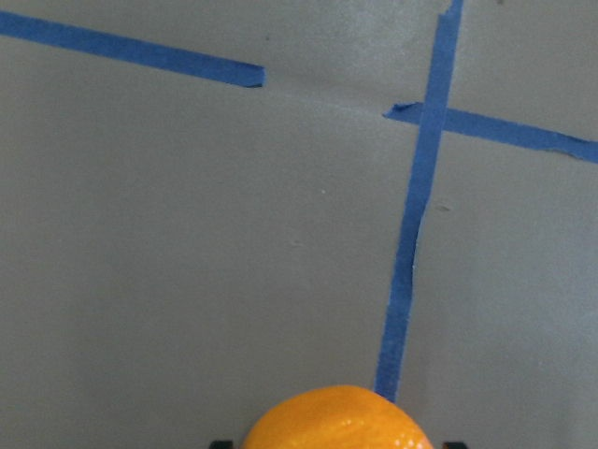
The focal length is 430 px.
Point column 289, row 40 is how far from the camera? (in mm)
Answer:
The depth is 182 millimetres.
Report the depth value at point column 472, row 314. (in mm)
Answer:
It's about 177 millimetres away.
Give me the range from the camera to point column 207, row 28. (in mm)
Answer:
Maybe 181 millimetres.
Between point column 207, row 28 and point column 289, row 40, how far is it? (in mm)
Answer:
34 millimetres
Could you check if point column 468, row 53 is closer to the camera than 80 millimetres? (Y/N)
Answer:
N
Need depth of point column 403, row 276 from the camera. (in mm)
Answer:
Estimated at 177 millimetres.
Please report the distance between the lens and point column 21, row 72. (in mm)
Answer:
It's roughly 174 millimetres from the lens.
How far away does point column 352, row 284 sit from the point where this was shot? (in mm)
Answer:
About 175 millimetres from the camera.
